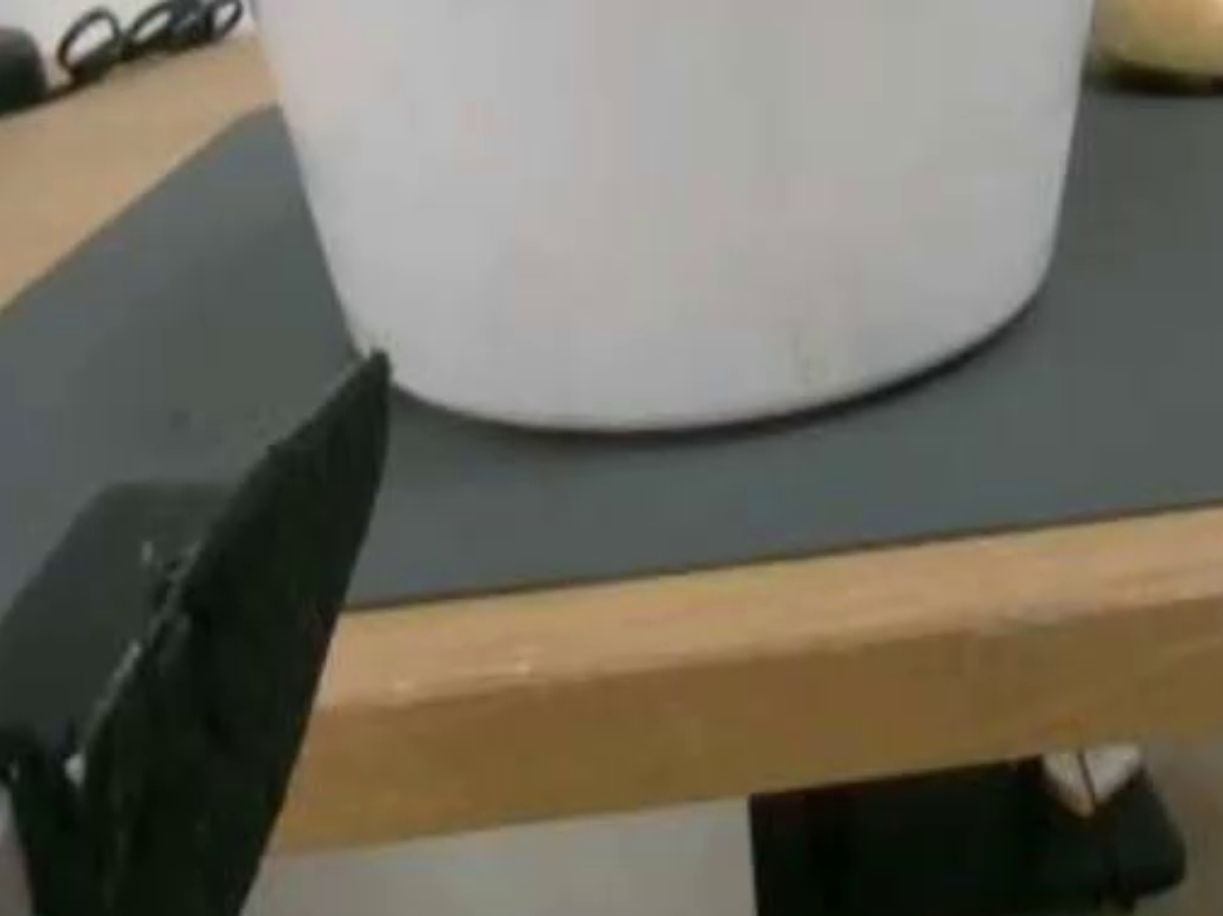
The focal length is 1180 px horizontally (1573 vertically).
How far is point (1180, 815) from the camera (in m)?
1.314
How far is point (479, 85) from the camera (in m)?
0.219
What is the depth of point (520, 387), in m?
0.248
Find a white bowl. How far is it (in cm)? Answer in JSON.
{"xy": [677, 102], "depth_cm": 21.7}
